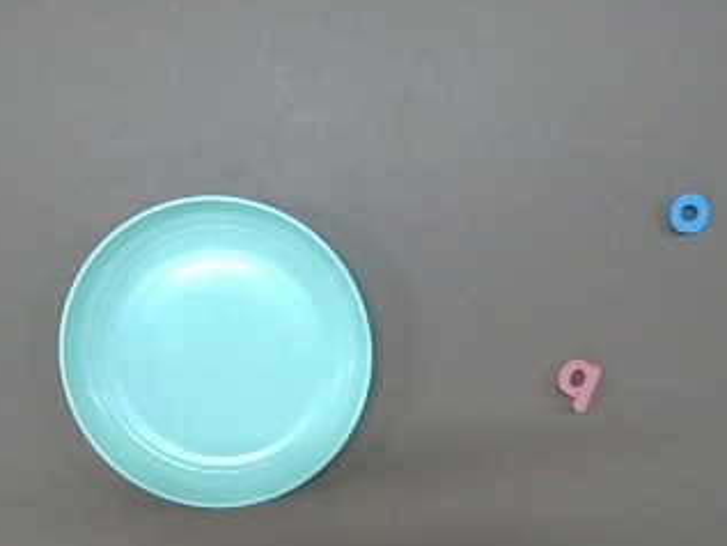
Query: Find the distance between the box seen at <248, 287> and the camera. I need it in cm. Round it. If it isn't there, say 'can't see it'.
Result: can't see it
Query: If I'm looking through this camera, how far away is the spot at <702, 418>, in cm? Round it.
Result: 59
